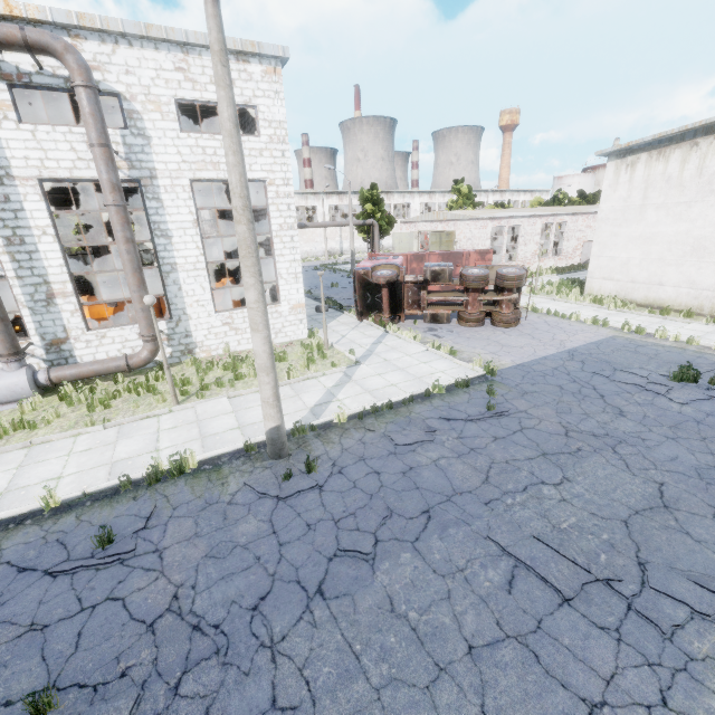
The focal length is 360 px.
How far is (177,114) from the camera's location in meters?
12.7

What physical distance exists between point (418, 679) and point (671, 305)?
2206 centimetres

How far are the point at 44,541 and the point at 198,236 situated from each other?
1105cm

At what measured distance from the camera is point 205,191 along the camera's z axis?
2930 centimetres

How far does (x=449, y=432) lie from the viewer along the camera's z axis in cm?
908

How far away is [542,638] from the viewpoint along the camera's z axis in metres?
4.59

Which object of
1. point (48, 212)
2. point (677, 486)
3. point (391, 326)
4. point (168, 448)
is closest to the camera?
point (677, 486)

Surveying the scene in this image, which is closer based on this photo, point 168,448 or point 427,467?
point 427,467

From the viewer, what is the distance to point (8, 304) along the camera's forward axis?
22250mm

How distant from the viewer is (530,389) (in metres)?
11.1

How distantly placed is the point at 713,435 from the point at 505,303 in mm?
9893

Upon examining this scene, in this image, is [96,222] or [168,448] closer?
[168,448]

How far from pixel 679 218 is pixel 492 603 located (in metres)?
21.3

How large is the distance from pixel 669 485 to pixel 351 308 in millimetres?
16301

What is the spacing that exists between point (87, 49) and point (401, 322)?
15.5 m

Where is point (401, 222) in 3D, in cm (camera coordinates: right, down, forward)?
(488, -1490, 3956)

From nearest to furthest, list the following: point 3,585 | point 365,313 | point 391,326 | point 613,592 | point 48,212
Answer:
point 613,592 → point 3,585 → point 48,212 → point 391,326 → point 365,313

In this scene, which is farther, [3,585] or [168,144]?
[168,144]

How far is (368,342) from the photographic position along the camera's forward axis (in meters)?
16.1

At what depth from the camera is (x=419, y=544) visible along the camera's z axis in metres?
6.00

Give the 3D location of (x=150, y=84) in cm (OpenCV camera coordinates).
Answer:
(-697, -919, 1203)

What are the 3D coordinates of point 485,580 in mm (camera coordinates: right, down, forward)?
(1915, 3336, 5352)

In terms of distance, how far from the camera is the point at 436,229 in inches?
1371
